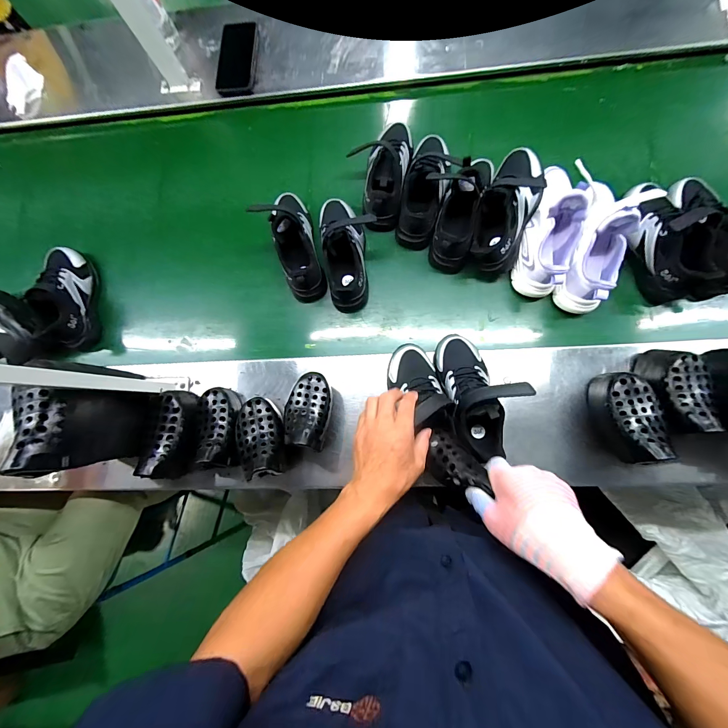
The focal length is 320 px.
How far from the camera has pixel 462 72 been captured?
654 millimetres

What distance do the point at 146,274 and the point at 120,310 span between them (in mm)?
97

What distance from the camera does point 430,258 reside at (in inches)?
24.97

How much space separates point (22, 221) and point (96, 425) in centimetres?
61.5

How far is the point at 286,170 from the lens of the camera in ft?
2.296

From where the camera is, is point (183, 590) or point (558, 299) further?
point (183, 590)

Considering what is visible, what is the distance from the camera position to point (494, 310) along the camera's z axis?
61.2 cm

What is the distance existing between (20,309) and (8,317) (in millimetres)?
34

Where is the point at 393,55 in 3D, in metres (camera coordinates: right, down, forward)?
(0.061, -0.646, 0.675)

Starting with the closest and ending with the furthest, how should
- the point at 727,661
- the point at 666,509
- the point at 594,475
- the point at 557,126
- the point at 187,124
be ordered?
the point at 727,661 → the point at 594,475 → the point at 557,126 → the point at 187,124 → the point at 666,509

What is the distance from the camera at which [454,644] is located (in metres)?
0.236

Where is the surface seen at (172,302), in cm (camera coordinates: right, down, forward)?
(-40.7, -13.0, 68.8)

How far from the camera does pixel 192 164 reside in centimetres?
71.7

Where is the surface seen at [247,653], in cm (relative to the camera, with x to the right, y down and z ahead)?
(-10.2, 25.3, 28.2)

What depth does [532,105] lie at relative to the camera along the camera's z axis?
0.633 metres

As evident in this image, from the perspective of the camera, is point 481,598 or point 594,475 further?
point 594,475

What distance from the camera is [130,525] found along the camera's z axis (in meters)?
0.770

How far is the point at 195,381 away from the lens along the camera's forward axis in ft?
2.058

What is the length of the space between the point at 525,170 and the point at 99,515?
1.053 metres

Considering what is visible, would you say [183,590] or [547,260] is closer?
[547,260]

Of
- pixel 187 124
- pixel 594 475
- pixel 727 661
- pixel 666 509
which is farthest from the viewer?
pixel 666 509

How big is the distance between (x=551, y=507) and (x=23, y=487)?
93.9 cm

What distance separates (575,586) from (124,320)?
0.869m
